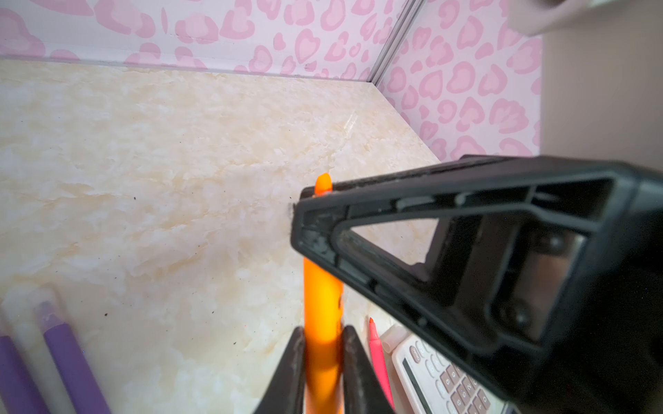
(1) Sorting by position in the frame with the lowest in the image listed first, which of the orange pen at (323, 288) or the purple pen at (84, 391) comes first?
Solution: The purple pen
(2) If this photo were rotated a full 360 degrees, would the purple pen at (84, 391) end up to the right or left of the pink pen at (376, 344)?
Solution: Left
(3) After exchanging the two side halves of this picture, would the right half contain the purple pen at (84, 391)?
Solution: Yes
(4) If the gripper always grabs whichever remaining object is closest to the camera, would it grab the purple pen at (84, 391) earlier than the orange pen at (323, 288)?
Solution: No
(5) If the picture loses rows of pixels from its top, does the orange pen at (323, 288) outlast the purple pen at (84, 391)?
Solution: No
(6) A robot ignoring depth compares the image sizes of the pink pen at (376, 344) and the orange pen at (323, 288). Would it underestimate or overestimate the true size of the pink pen at (376, 344) relative to the orange pen at (323, 288)?
Solution: Underestimate
